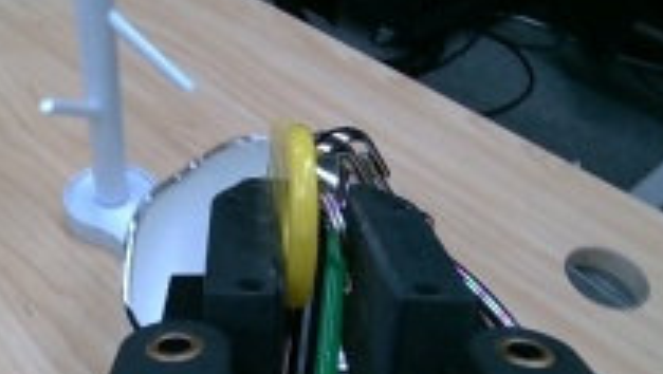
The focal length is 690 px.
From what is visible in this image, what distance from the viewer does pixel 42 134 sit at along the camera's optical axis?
467 mm

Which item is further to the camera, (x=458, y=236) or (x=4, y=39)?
(x=4, y=39)

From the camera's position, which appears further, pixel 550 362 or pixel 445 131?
pixel 445 131

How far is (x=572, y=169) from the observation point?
51.4cm

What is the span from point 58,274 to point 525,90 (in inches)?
62.69

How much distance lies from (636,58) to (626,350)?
174.9 cm

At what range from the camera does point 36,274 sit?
0.377 metres

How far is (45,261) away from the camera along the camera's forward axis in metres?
0.384

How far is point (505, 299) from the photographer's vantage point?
41.4cm

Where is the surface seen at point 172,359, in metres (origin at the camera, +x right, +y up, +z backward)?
(-0.016, -0.017, -0.067)

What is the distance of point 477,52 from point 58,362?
1.721 meters

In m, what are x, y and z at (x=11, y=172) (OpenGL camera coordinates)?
(-0.211, 0.010, -0.434)

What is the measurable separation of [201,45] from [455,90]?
126.7cm

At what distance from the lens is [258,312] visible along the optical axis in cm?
7.6

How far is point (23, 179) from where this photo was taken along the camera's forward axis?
43.3cm

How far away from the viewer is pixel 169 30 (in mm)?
587

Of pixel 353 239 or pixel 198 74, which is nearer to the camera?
pixel 353 239
